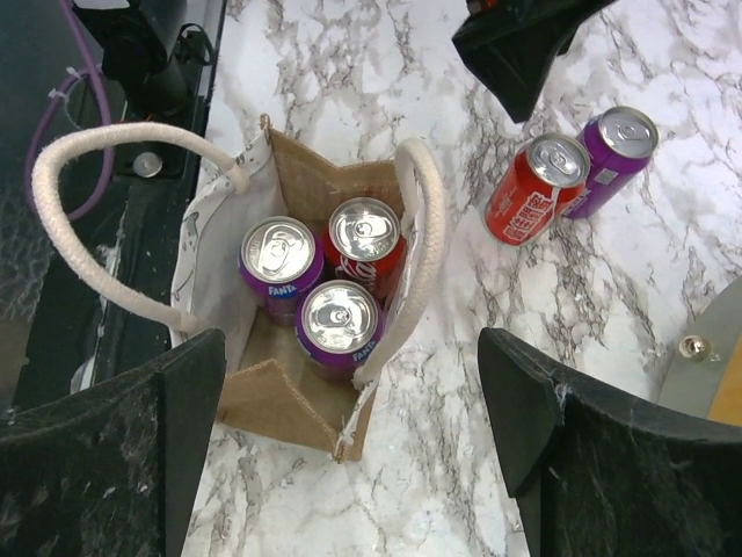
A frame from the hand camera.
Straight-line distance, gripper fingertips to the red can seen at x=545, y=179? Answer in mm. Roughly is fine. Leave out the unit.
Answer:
289
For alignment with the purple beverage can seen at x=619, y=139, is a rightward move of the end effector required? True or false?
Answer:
true
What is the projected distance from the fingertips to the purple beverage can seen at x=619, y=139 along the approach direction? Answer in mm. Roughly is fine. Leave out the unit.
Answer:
262
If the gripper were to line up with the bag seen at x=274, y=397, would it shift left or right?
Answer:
left
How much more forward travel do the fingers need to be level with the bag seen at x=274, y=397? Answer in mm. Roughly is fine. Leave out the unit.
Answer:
56
